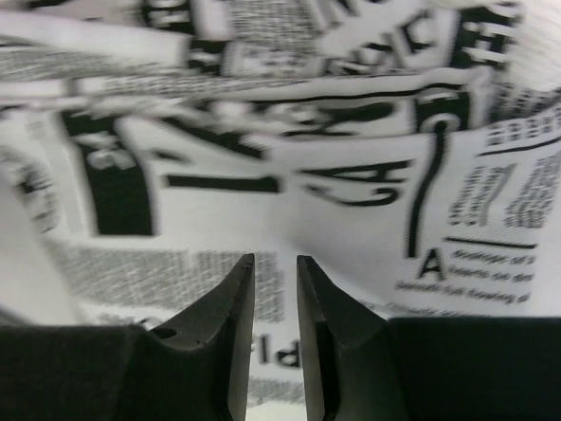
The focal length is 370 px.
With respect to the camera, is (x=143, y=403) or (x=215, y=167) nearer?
(x=143, y=403)

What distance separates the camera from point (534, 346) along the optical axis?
32 millimetres

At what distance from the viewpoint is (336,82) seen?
0.154 m

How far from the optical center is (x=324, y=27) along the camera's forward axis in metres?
0.152

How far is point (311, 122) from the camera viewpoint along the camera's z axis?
157 mm

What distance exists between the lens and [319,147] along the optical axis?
158 millimetres

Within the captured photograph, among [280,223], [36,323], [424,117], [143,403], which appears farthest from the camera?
[36,323]

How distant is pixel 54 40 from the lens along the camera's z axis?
0.165 m

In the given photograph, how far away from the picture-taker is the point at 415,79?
15.0 centimetres

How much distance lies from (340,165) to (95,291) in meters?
0.162

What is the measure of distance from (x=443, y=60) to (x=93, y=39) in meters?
0.150

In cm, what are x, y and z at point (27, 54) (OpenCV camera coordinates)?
(-11.6, -7.2, 16.8)

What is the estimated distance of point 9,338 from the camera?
0.033 m

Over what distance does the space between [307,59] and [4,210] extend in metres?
0.246

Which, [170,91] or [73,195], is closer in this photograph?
[170,91]

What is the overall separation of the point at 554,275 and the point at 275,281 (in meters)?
0.130

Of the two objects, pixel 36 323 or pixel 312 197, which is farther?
pixel 36 323

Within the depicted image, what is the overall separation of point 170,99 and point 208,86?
0.058ft

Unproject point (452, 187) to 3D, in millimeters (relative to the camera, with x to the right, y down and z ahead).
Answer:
(74, -10, 160)

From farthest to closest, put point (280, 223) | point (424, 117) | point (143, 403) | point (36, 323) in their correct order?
point (36, 323) → point (280, 223) → point (424, 117) → point (143, 403)

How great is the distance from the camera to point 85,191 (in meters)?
0.189

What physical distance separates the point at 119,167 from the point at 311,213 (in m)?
0.095

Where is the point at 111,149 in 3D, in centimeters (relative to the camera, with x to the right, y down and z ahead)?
(-8.0, -2.9, 17.5)
